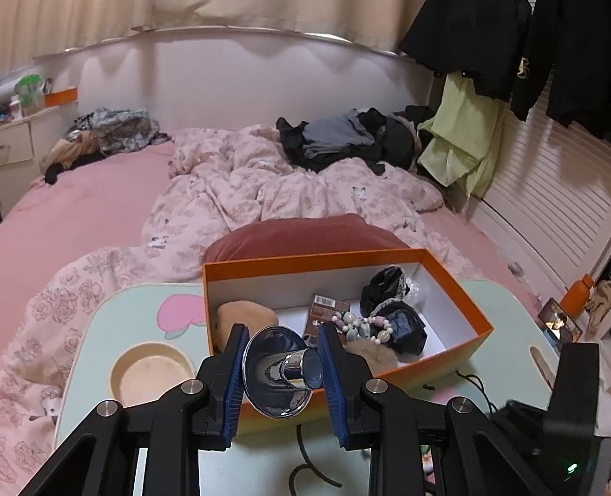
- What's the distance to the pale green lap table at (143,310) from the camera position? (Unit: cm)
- Approximately 25.3 cm.
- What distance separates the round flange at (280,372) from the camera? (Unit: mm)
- Roughly 89 mm.
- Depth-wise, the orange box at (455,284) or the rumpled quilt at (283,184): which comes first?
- It looks like the orange box is nearer.
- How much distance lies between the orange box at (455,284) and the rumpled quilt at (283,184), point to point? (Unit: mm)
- roughly 483 mm
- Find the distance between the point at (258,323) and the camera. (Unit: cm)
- Close to 23.0 cm.
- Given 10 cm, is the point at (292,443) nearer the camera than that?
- No.
